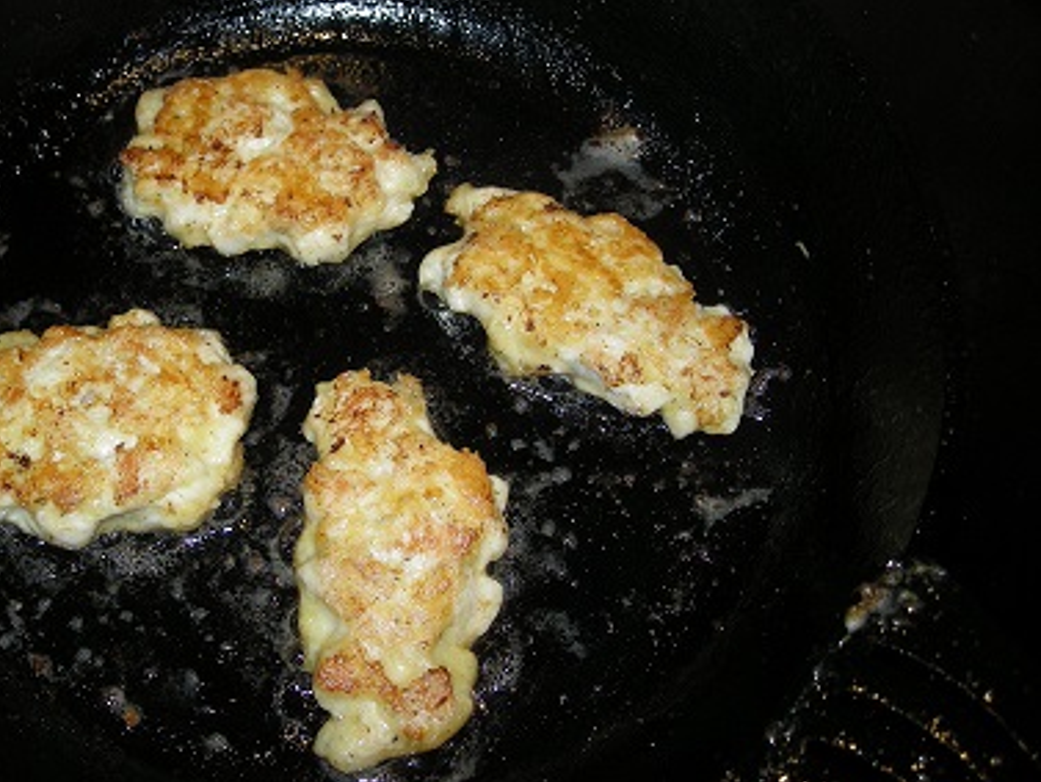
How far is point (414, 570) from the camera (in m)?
0.29
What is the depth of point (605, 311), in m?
0.34
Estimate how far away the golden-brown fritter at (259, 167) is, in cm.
37.1
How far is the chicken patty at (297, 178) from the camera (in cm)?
37.1
